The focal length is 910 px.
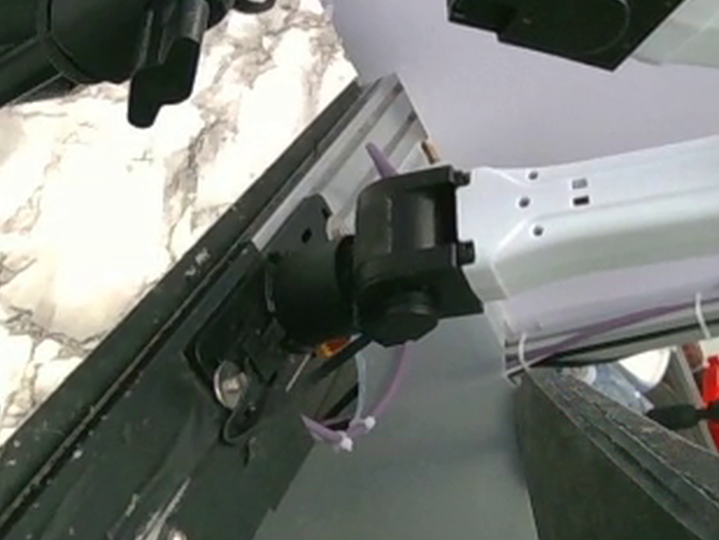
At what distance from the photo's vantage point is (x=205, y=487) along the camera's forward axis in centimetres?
50.2

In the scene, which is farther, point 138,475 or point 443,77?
point 443,77

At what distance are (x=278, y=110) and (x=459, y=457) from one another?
323 millimetres

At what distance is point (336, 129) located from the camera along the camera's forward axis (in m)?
0.727

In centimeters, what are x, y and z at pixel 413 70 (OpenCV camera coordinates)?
(4.6, -17.7, 81.7)

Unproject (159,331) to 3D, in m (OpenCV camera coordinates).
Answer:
(-0.112, 0.035, 0.504)

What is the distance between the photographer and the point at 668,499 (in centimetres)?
9.5

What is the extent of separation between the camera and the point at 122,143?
1.686 ft

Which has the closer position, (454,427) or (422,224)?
(422,224)

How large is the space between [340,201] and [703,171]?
0.308 meters

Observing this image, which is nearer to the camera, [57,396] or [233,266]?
[57,396]

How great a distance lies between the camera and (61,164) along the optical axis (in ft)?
1.547

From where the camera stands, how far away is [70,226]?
46.6cm

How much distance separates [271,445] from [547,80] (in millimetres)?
411

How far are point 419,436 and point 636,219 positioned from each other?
12.33 inches

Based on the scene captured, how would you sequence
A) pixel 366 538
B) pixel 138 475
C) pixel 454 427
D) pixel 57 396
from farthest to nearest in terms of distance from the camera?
pixel 454 427 > pixel 366 538 > pixel 138 475 > pixel 57 396

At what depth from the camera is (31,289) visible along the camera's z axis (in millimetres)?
435

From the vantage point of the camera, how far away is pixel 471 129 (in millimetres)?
832

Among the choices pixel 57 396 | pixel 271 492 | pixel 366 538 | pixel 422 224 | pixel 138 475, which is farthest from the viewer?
pixel 366 538

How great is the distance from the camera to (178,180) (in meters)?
0.549

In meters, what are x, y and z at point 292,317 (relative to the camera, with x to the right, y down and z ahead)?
(-0.043, 0.030, 0.568)

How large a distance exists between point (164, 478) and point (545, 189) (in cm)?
25.2

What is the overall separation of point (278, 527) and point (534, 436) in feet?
1.419
